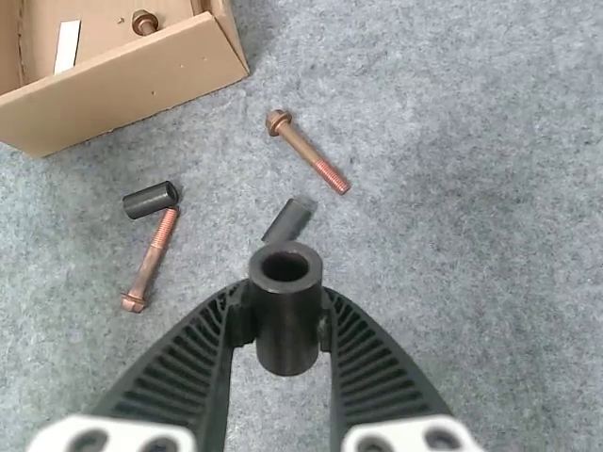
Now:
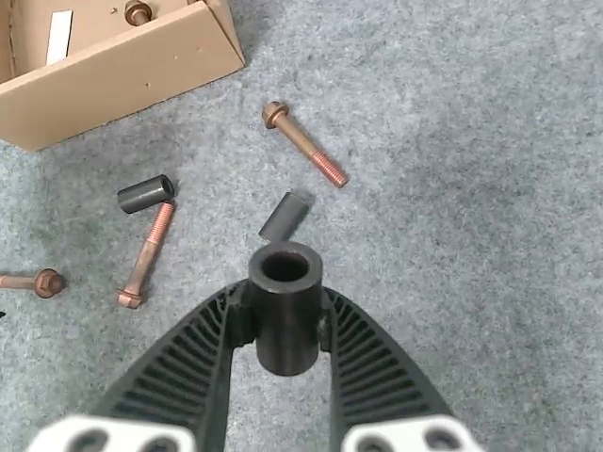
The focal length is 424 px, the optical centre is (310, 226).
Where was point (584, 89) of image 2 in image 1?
[582, 99]
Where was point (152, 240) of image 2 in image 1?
[156, 245]
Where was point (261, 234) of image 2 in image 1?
[264, 239]
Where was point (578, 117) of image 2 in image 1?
[577, 126]
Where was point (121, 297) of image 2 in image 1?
[124, 301]
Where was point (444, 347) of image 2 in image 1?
[444, 353]
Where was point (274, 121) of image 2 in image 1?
[277, 128]
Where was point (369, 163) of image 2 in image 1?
[371, 170]
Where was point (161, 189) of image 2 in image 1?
[166, 195]
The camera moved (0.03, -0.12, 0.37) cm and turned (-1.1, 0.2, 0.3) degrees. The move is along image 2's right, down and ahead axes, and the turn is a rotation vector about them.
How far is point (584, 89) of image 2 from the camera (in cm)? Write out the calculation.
Same point in image 1: (582, 99)
Lens distortion: small
With the camera's turn undone = (582, 99) rotated by (1.1, -0.2, -0.3) degrees = (581, 89)
Disparity in x = 581 - 584 = -3 px, too small to triangulate
Depth by eye ≈ 26.6 cm
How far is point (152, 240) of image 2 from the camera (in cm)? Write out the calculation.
Same point in image 1: (156, 245)
Lens distortion: small
With the camera's turn undone = (156, 245) rotated by (1.1, -0.2, -0.3) degrees = (155, 238)
Disparity in x = 155 - 152 = 3 px, too small to triangulate
Depth by eye ≈ 29.0 cm
